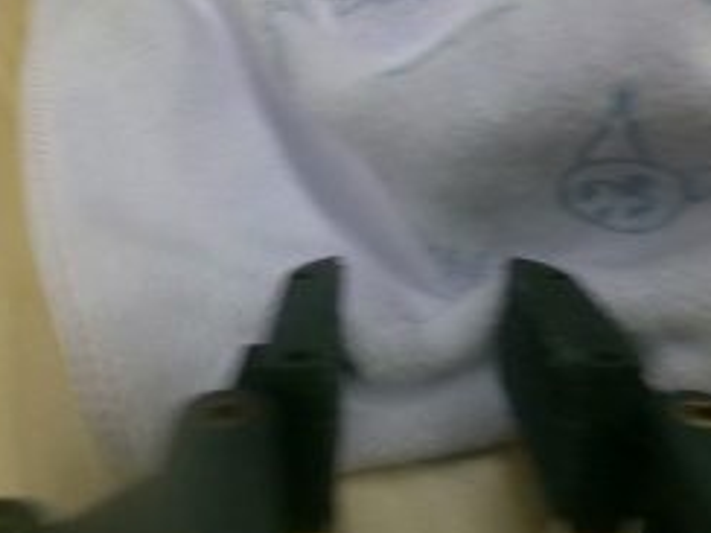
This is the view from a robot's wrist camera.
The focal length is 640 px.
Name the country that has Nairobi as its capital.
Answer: Nairobi is the capital of Kenya.
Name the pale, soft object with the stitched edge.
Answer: A cloth, perhaps a towel.
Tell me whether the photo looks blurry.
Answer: Yes, it's blurry.
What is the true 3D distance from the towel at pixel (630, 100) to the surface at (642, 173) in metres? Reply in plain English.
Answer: That's roughly 0.013 m.
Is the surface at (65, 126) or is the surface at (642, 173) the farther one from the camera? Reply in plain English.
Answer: The surface at (65, 126), it's more distant.
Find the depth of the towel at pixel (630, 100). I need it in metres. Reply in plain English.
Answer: Roughly 0.094 m from the viewpoint.
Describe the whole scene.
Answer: A pale, folded cloth with faint blue printed designs lies on a light tan surface. Two dark gripper fingers reach in from the bottom of the view, one on either side of a fold in the cloth. The picture is quite blurry.
